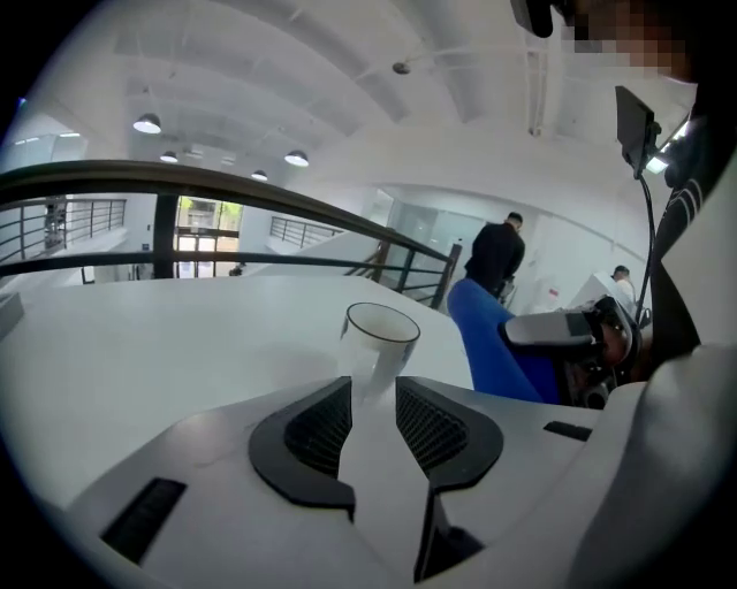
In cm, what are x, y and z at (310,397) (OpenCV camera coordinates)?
(-3.1, 5.1, 7.6)

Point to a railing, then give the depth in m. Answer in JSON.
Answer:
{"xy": [230, 190], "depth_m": 0.365}

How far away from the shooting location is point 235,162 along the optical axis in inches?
146.57

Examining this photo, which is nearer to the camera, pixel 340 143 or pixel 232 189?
pixel 232 189

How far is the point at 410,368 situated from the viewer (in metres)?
0.271

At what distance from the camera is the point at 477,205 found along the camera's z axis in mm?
3325

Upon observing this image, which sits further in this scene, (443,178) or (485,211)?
(485,211)

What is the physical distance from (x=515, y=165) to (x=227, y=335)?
144.09 inches

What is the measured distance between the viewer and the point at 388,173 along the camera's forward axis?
10.631ft

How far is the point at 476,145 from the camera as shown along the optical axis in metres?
2.188

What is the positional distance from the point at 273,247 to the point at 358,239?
5.063m

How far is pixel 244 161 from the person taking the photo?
387.7 centimetres

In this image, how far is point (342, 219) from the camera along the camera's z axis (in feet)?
2.349

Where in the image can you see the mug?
(378, 336)

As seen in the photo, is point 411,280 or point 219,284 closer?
point 219,284

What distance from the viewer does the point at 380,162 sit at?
10.801 ft

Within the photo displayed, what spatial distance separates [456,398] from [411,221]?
5.474 m

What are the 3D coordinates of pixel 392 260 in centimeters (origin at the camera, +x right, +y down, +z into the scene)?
(47.3, -87.7, 442.4)

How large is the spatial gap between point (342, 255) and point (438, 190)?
2.240 meters
